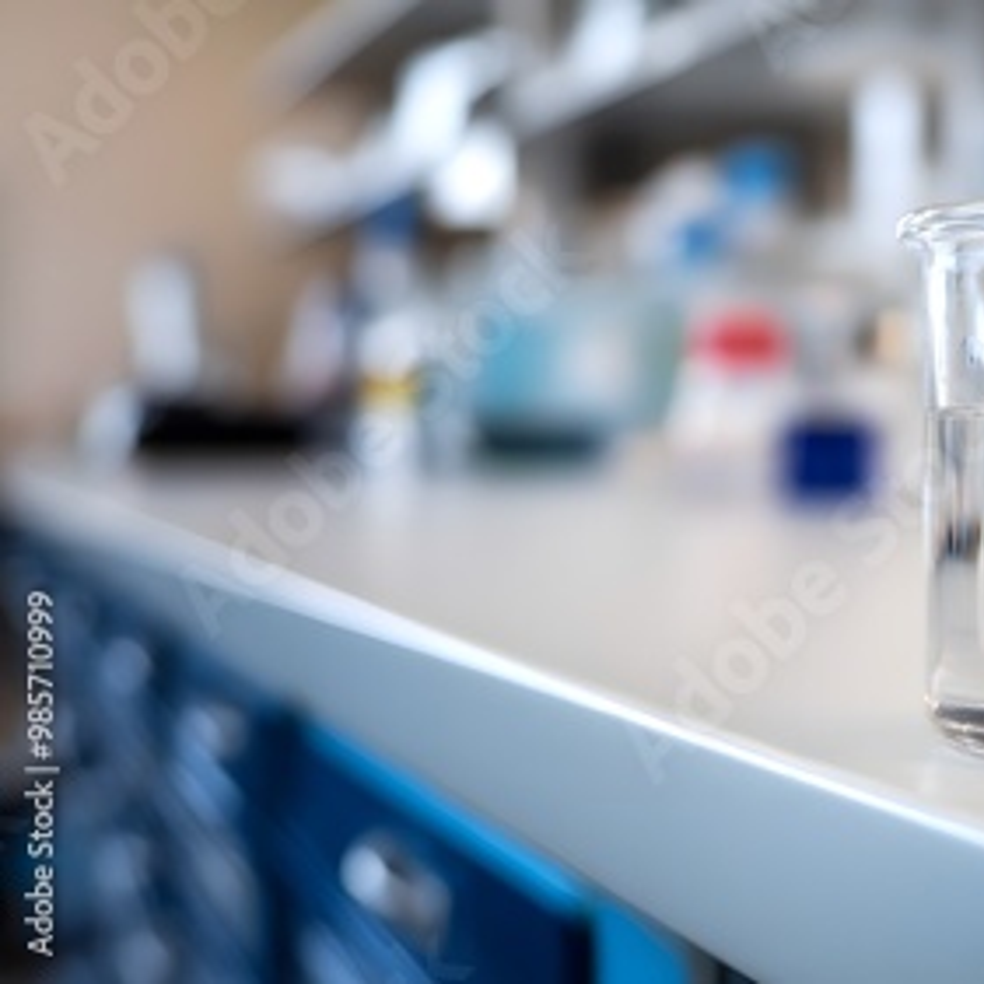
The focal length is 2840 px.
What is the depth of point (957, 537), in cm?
50.9
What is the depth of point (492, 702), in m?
0.581
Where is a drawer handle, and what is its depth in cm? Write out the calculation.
Location: (397, 887)
Endpoints: (351, 845), (442, 936)
Apparent size = √((442 - 351)² + (936 - 845)²) = 129 px
Actual size ≈ 3.0 cm
Distance from the camera = focal length × actual size / apparent size = 2840 × 3.0 / 129 = 66.0 cm
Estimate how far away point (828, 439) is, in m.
1.206
